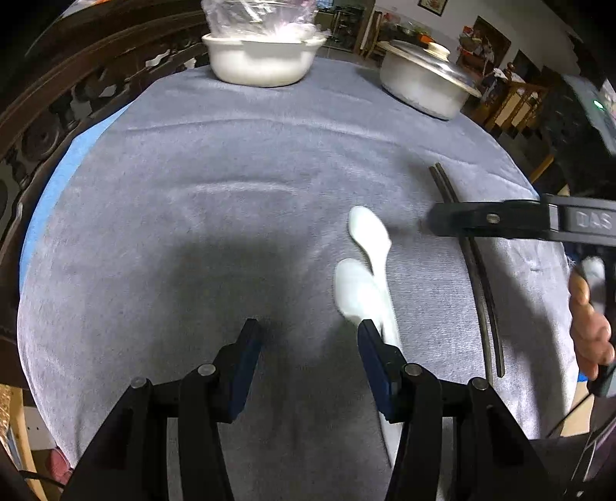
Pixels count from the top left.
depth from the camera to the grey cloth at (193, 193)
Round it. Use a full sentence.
Seen from the camera, the grey cloth at (193, 193) lies at a depth of 0.16 meters.
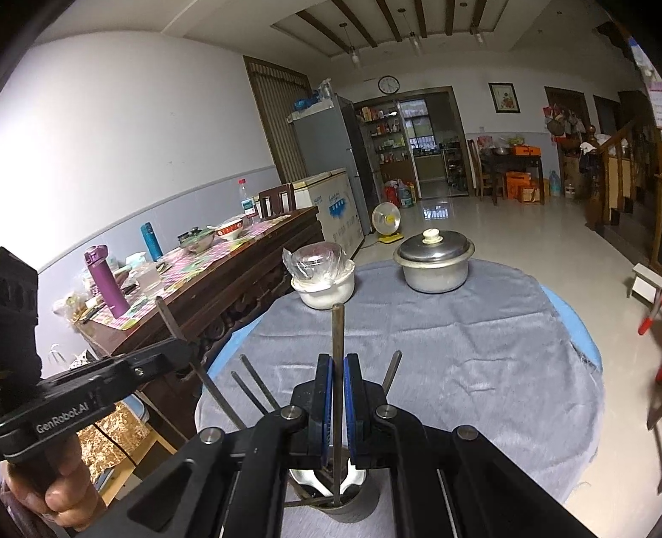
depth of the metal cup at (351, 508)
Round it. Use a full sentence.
Seen from the camera, the metal cup at (351, 508) lies at a depth of 0.18 meters.
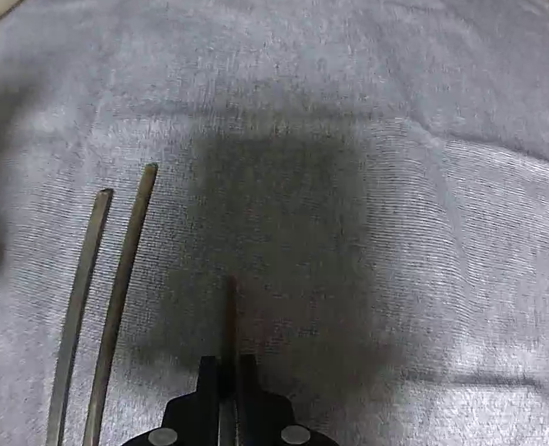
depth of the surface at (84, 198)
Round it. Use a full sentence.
Seen from the camera, the surface at (84, 198) lies at a depth of 0.14 meters.
